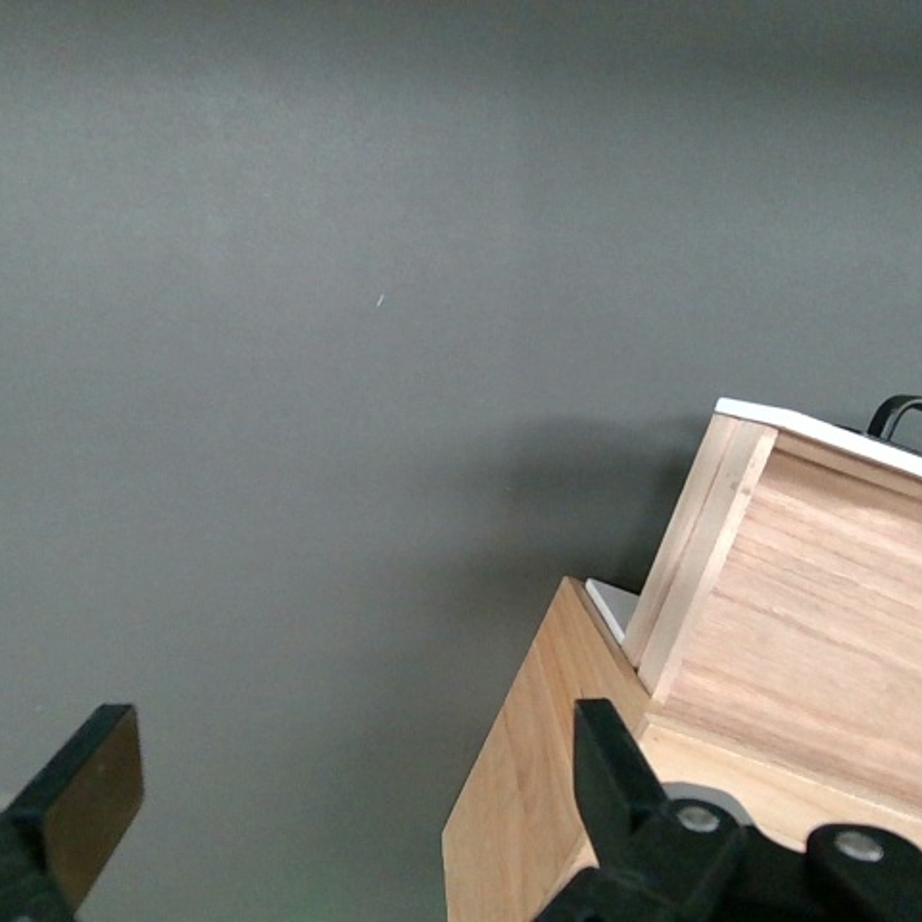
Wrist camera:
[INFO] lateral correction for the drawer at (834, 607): right
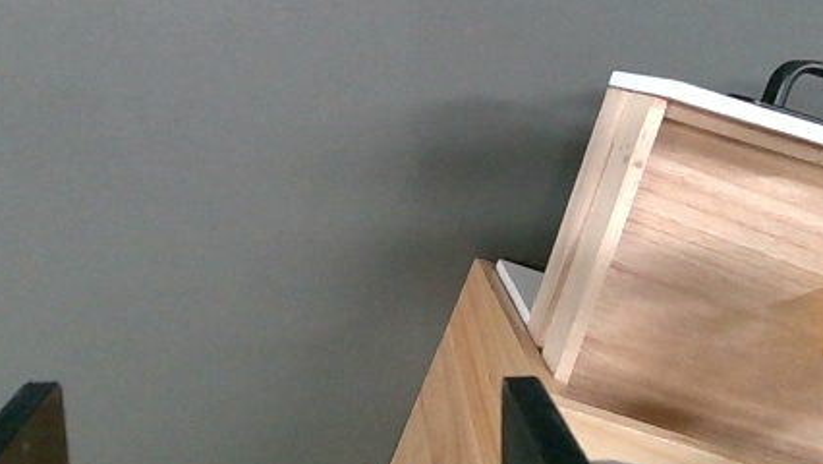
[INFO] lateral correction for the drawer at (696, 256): right
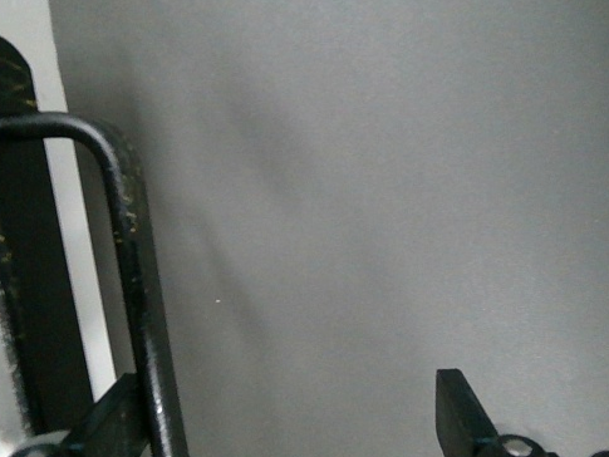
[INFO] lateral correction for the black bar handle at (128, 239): left
